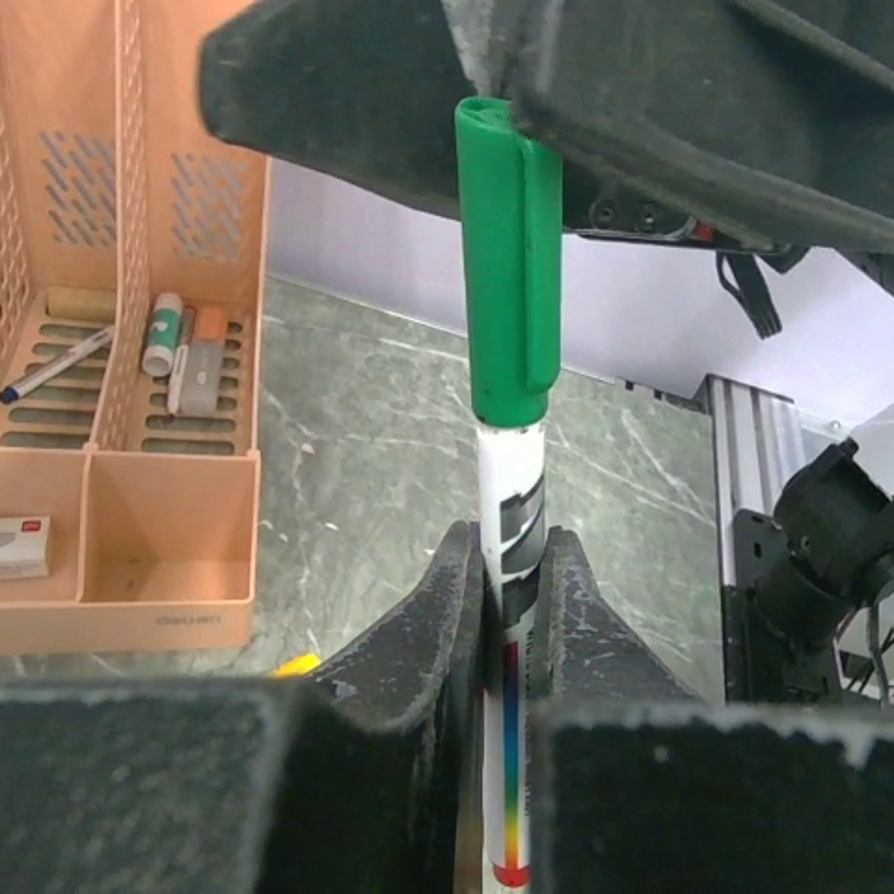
How far does the green cap at x=509, y=166 extend at its longest? In millimeters, please. -> 40
What's the depth to the pen at x=15, y=392? In millimeters, please. -> 522
need distance the pen at x=15, y=392 to the green cap at x=509, y=166
In millimeters, please. -> 553
need width of the green cap at x=509, y=166
In millimeters, please. -> 12
